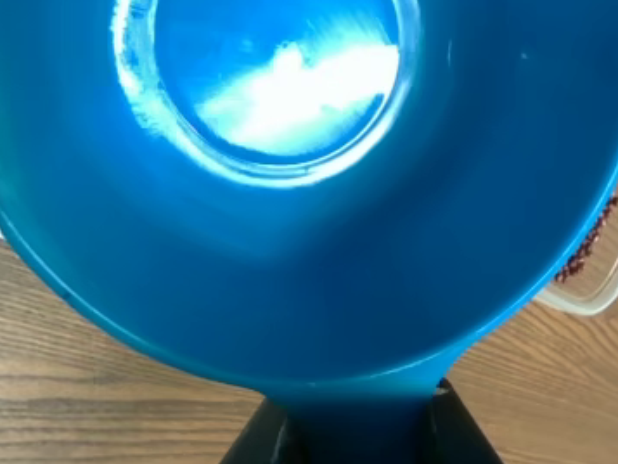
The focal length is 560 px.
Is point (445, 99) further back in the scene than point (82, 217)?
yes
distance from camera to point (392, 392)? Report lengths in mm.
~77mm
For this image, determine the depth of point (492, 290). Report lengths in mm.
~81mm
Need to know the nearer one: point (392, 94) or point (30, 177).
point (30, 177)
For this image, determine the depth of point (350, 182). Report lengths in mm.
~112mm
